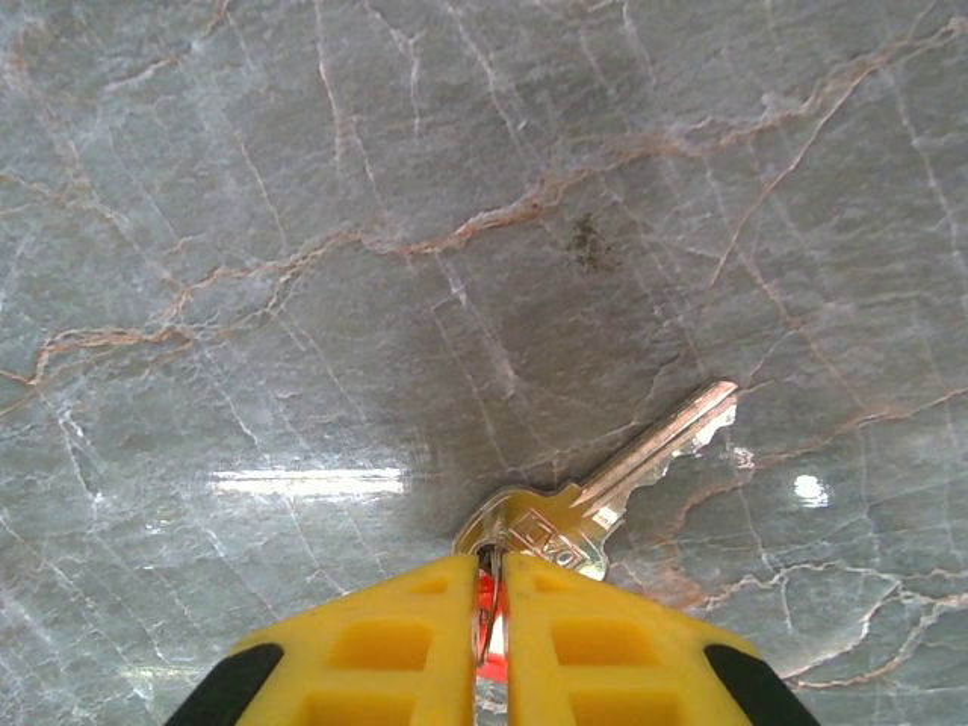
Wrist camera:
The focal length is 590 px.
Say whether the brass key @ [613, 480] is left of the gripper.
(A) Yes
(B) No
B

distance camera the brass key @ [613, 480]
(A) 49.0 cm
(B) 16.4 cm
(C) 28.4 cm
(D) 9.5 cm
D

Along the gripper frame's vertical axis, how far is the brass key @ [613, 480] from where the gripper points (cm)?
up 1.3 cm

